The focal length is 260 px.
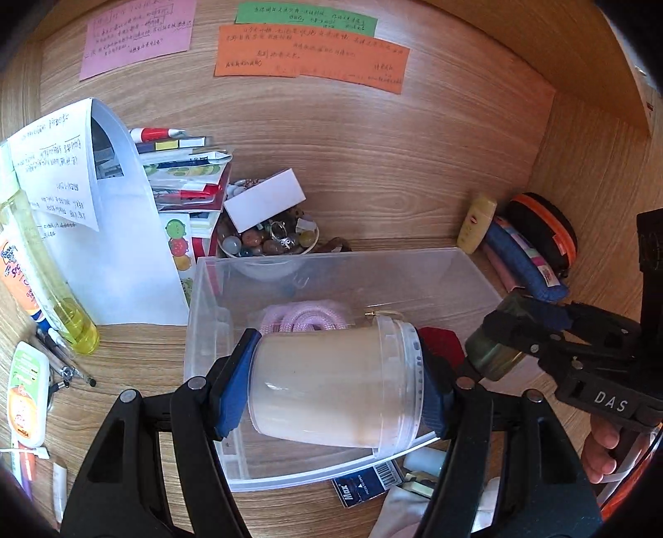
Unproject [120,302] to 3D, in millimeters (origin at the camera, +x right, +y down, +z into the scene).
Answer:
(-204, 34, 181)

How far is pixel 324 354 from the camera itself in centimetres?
9.8

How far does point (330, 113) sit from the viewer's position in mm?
246

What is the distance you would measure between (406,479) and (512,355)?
0.117 m

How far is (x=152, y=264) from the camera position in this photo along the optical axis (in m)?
0.166

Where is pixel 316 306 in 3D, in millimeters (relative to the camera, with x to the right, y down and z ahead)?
(-14, 34, 223)

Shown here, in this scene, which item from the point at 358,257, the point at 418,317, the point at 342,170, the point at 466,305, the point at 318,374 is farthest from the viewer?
the point at 342,170

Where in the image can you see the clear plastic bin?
(442,283)

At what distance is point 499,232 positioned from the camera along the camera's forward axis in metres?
0.339

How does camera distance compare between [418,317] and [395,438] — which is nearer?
[395,438]

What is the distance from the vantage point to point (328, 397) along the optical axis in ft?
0.287

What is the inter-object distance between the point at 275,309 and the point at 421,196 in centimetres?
26.7

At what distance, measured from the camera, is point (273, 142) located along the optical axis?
25.3cm

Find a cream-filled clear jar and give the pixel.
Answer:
(327, 393)

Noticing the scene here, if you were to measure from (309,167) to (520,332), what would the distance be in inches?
10.52

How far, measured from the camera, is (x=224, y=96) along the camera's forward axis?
20.3 centimetres

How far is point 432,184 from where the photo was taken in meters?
0.340

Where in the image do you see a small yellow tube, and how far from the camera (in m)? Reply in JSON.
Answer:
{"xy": [477, 226], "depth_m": 0.350}

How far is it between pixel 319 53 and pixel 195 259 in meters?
0.240

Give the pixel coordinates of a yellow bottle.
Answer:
(62, 298)

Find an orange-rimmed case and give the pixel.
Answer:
[551,232]

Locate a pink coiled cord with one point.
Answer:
(307, 319)
